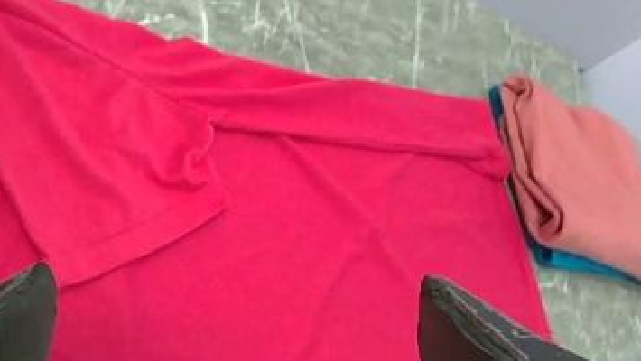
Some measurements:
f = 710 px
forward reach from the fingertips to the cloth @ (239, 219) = 245 mm
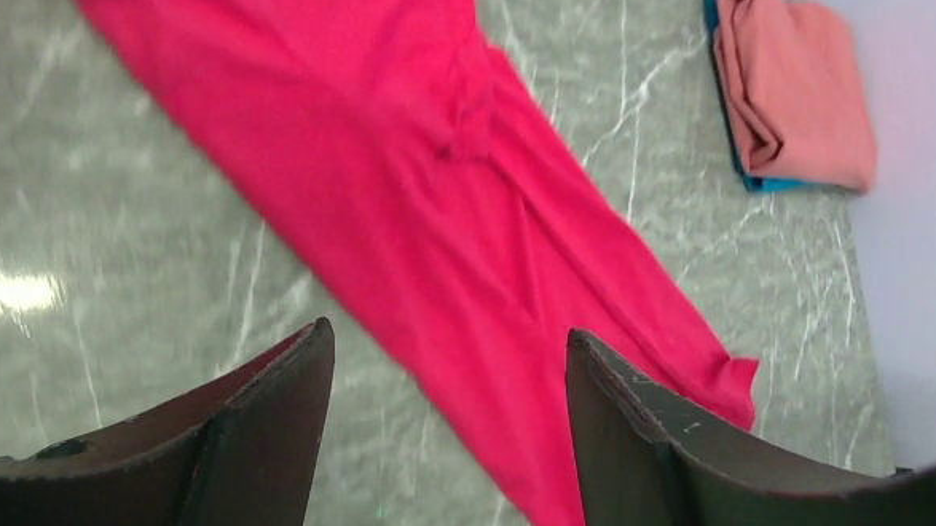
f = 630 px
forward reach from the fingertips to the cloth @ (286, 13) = 276 mm
